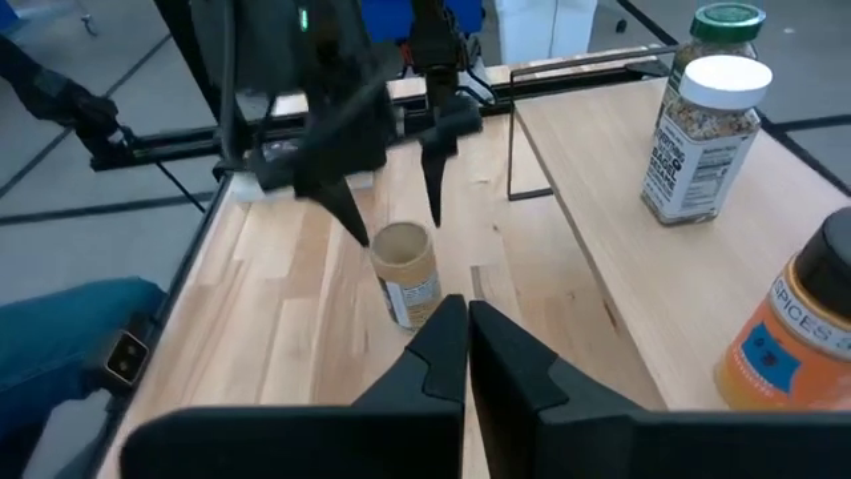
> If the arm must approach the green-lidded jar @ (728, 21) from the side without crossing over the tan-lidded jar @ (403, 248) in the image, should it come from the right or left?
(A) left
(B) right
(B) right
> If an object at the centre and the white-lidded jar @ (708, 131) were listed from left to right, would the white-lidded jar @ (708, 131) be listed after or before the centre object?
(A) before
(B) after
(B) after
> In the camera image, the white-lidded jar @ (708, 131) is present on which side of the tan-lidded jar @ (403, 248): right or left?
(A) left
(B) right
(B) right
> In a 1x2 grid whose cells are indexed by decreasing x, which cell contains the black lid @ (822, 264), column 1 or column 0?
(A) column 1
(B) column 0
(B) column 0
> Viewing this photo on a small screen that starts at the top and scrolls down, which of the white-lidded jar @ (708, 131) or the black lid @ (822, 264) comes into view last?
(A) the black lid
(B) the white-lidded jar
(A) the black lid
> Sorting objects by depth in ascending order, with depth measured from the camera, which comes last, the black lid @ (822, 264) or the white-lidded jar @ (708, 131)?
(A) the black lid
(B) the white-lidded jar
(B) the white-lidded jar
